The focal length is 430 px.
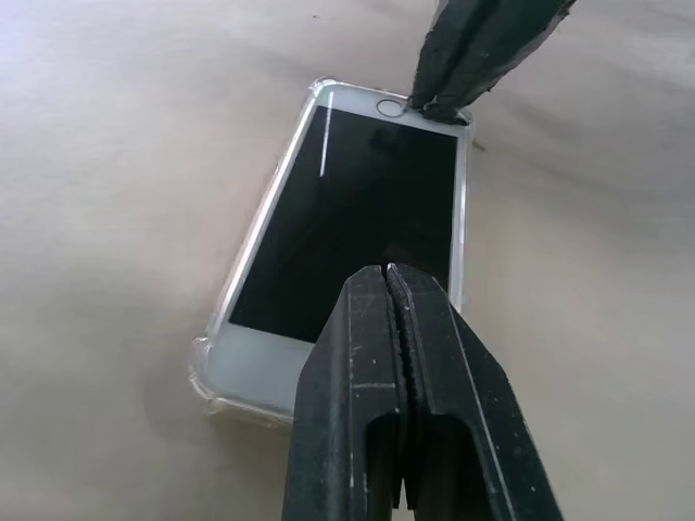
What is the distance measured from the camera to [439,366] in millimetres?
61

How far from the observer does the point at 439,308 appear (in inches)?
2.75

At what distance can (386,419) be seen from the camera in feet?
0.186

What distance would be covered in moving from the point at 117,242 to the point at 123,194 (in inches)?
0.69

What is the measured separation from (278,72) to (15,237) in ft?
0.338

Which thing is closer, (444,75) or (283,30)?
(444,75)

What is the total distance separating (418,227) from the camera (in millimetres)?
123

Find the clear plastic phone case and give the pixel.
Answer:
(203, 375)

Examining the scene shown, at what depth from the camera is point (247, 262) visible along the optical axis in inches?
4.41

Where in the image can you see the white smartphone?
(359, 216)

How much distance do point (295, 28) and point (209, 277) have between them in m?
0.125

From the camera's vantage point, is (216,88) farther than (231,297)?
Yes

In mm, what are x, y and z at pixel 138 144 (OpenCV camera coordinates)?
(-67, -38, 137)

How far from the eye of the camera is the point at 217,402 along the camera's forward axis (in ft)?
0.304

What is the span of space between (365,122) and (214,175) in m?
0.053

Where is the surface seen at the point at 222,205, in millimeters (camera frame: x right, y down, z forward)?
(-37, -17, 125)

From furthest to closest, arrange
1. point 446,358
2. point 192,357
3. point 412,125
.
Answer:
point 412,125, point 192,357, point 446,358

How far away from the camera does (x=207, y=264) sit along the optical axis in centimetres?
11.4

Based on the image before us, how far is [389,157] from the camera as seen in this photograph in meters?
0.136
